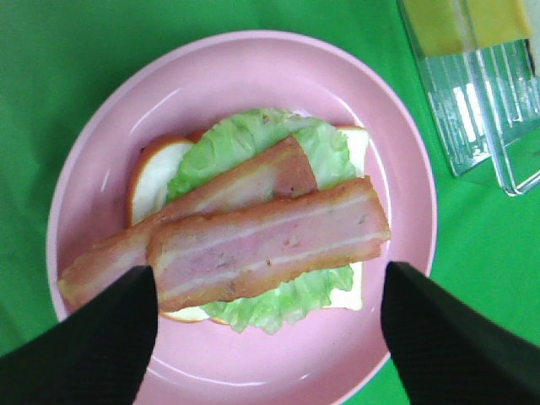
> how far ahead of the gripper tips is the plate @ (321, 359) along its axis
The plate @ (321, 359): 9.7 cm.
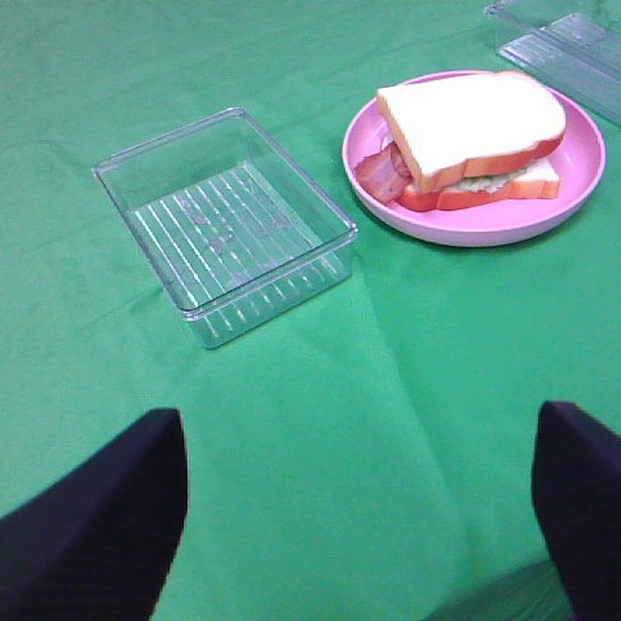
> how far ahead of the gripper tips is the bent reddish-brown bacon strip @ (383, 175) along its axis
The bent reddish-brown bacon strip @ (383, 175): 40.3 cm.
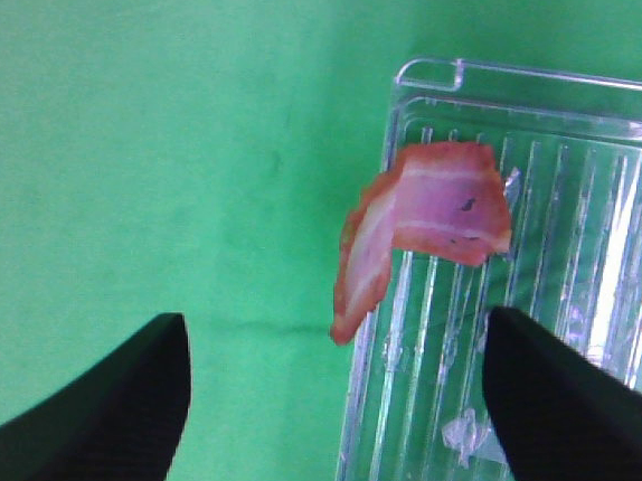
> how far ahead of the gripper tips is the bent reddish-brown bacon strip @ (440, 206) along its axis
The bent reddish-brown bacon strip @ (440, 206): 10.9 cm.
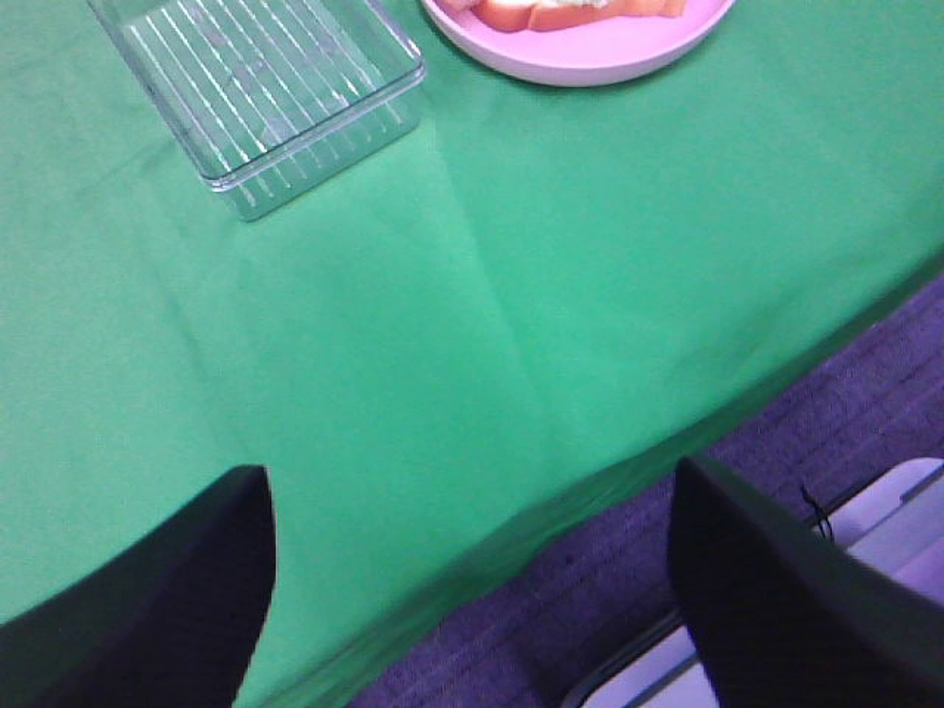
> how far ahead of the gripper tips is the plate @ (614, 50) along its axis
The plate @ (614, 50): 37.8 cm.
